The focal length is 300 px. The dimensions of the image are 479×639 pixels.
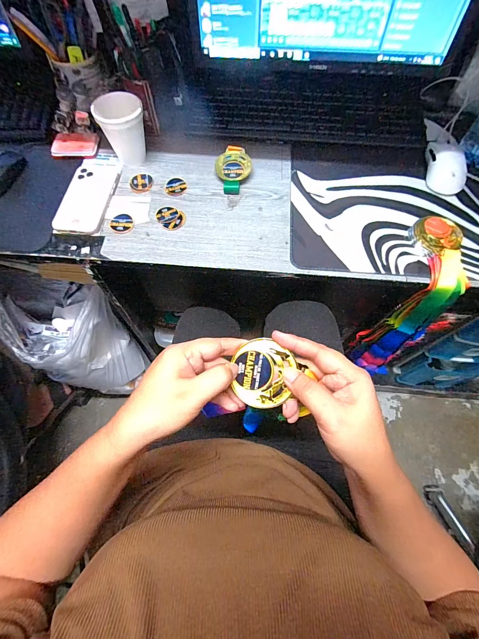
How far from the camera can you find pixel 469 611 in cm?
24.4

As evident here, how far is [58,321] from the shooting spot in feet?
2.483

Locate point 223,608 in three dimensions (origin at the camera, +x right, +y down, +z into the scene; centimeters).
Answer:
(-1.0, 19.0, 19.8)

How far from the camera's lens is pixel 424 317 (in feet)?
1.654

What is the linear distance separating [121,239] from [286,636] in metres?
0.492

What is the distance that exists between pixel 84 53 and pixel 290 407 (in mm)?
686

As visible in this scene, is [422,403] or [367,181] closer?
[367,181]

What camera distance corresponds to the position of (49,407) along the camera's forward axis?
880 millimetres

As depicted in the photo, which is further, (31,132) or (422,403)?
(422,403)

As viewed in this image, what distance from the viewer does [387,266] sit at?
464mm

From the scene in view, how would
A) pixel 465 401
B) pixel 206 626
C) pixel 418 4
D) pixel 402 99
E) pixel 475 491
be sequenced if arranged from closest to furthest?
1. pixel 206 626
2. pixel 418 4
3. pixel 402 99
4. pixel 475 491
5. pixel 465 401

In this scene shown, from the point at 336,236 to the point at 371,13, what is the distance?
35.6 cm

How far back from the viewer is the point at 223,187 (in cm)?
53.3

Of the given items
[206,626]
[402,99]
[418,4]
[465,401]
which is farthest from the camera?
[465,401]

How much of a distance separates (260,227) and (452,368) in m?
0.779

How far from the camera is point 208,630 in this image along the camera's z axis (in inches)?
7.35

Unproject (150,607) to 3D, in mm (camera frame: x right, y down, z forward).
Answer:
(-56, 182, 191)

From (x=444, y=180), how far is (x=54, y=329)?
89.1 cm

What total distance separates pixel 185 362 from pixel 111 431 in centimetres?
8.2

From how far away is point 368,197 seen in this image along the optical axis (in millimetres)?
537

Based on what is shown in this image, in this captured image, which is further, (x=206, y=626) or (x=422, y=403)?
(x=422, y=403)

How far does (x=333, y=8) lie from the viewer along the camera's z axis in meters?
0.479

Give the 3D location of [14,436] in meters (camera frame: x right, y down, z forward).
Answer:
(-0.434, 0.225, 0.582)
